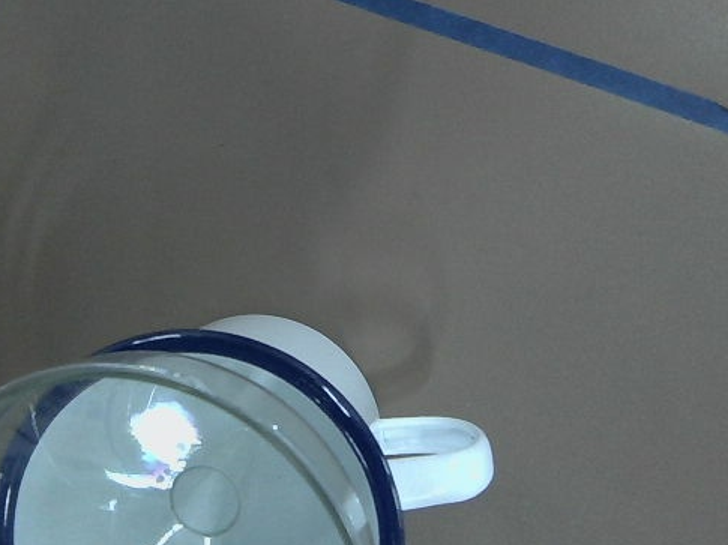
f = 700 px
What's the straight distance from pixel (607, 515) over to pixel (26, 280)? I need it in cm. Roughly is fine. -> 25 cm.
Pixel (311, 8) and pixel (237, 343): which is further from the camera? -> Pixel (311, 8).
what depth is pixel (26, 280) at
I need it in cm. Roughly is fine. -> 28 cm.
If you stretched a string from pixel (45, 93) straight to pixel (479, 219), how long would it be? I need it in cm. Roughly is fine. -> 18 cm.
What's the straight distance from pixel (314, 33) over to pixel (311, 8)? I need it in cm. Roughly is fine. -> 1 cm.
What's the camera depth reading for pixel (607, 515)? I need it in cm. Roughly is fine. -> 28 cm.
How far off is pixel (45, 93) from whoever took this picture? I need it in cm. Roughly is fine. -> 28 cm.
